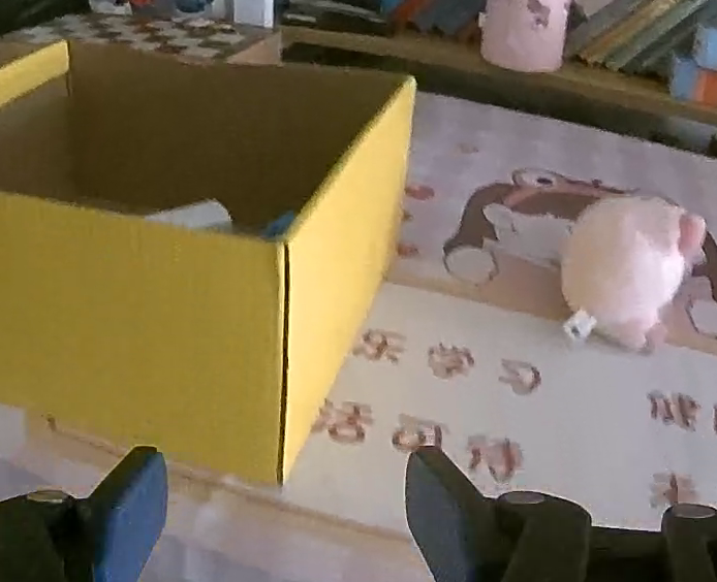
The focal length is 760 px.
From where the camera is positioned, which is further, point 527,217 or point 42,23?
point 42,23

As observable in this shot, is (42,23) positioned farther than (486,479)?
Yes

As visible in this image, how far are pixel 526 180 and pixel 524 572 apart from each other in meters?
0.562

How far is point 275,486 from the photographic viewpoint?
1.050 ft

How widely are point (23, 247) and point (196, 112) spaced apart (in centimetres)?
21.3

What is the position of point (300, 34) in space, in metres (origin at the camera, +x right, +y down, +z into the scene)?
(-0.061, -0.285, 0.824)

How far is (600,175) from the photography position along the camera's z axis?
2.090 feet

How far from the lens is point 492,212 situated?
56.1 centimetres

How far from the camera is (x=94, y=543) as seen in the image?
9.7cm

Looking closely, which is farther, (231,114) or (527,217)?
(527,217)

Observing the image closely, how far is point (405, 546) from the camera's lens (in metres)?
0.299

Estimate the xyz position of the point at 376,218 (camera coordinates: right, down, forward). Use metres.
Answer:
(0.009, -0.037, 0.398)

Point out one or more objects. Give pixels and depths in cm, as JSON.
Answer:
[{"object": "counter", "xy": [586, 437], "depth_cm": 36.2}, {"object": "yellow box", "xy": [104, 306], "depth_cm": 28.8}, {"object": "pink plush", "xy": [631, 270], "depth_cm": 39.9}]

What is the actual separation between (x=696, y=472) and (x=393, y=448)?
0.496 feet

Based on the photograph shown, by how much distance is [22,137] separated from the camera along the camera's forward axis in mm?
449

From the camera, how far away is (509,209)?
56.3 cm

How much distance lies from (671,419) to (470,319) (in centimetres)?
12.8

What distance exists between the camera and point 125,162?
505 millimetres
